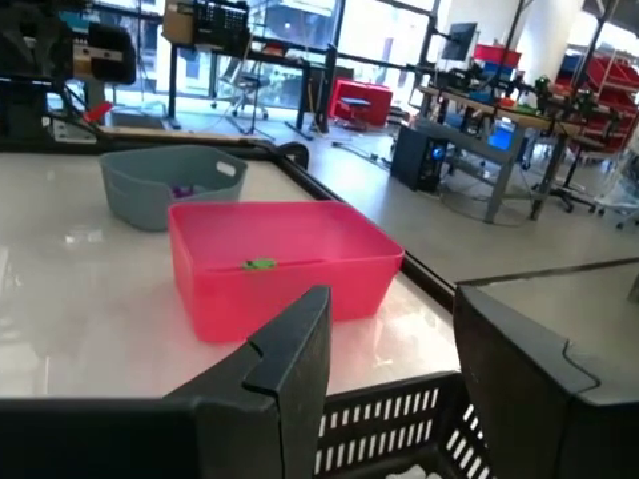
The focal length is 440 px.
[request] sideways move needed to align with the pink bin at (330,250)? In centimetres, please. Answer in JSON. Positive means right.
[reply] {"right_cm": -5}
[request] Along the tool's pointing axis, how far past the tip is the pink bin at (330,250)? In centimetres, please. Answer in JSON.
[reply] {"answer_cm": 34}
